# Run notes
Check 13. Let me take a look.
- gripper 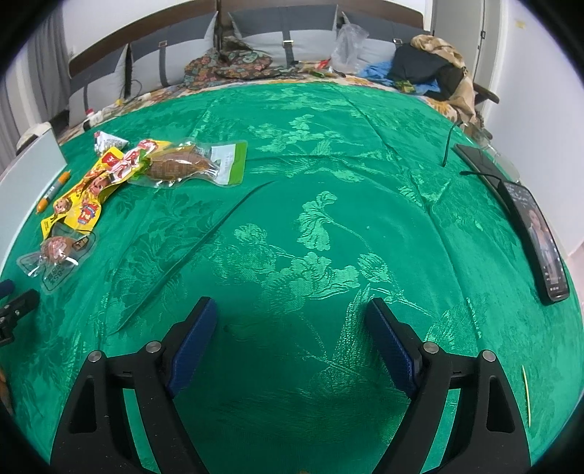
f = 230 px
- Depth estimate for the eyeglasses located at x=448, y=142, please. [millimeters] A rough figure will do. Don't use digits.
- Two hundred sixty-one millimetres.
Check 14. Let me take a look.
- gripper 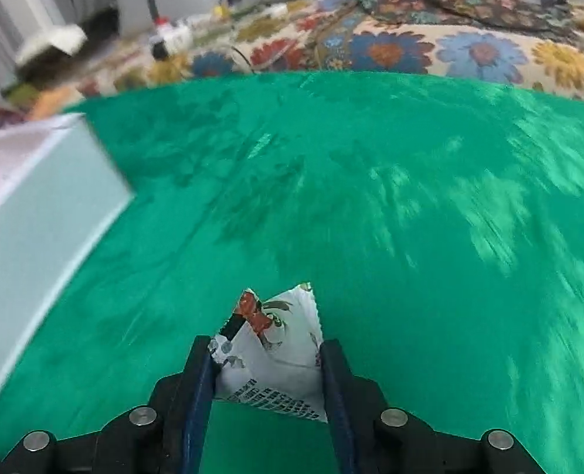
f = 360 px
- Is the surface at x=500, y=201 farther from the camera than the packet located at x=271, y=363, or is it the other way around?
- The surface at x=500, y=201.
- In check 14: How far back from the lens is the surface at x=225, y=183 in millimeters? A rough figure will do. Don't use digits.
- Three hundred seven millimetres.
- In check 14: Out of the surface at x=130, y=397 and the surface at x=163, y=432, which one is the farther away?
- The surface at x=130, y=397.
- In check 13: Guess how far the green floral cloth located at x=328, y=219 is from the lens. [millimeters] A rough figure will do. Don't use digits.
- One hundred fifty-nine millimetres.
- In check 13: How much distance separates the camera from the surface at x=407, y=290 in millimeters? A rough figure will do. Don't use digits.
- One hundred twenty-four millimetres.
